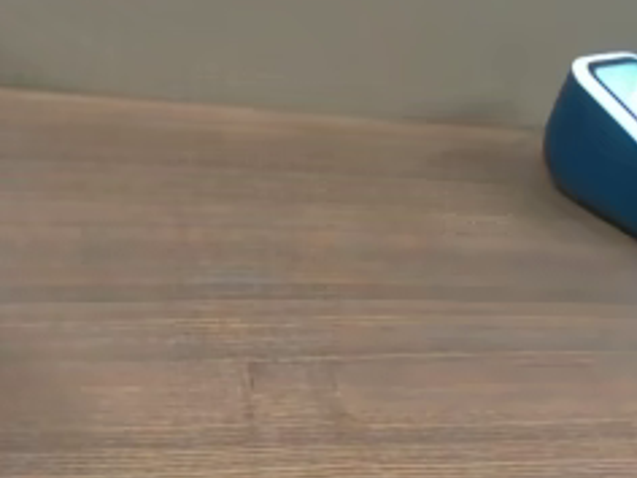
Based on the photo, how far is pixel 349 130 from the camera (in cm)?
62.3

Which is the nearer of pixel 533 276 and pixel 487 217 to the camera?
pixel 533 276

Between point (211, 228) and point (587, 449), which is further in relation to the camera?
point (211, 228)

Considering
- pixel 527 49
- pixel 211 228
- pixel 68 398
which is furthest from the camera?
pixel 527 49

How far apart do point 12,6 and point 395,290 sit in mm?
315

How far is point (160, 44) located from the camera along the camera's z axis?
59.5cm

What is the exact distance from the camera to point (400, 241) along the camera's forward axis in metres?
0.505

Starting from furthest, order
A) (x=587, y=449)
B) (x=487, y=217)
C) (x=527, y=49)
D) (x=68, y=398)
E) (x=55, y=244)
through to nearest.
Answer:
(x=527, y=49), (x=487, y=217), (x=55, y=244), (x=587, y=449), (x=68, y=398)

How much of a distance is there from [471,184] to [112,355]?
0.290m

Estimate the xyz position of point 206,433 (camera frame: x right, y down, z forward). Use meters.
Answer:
(-0.044, 0.076, 0.351)

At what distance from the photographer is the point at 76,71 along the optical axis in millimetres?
597

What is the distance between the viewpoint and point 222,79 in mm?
618

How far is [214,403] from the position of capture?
0.366 m

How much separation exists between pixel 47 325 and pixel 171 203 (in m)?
0.127

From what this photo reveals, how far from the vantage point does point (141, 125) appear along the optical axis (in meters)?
0.577

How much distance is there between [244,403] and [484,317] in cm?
14.7

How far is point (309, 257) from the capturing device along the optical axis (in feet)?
1.550

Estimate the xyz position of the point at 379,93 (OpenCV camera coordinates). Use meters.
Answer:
(0.045, -0.108, 0.642)

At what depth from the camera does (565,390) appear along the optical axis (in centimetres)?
41.1

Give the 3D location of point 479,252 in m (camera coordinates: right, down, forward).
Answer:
(0.093, 0.008, 0.508)

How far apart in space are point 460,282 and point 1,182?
10.18 inches

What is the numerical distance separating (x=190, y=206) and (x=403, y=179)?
0.485 feet

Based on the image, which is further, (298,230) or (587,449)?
(298,230)
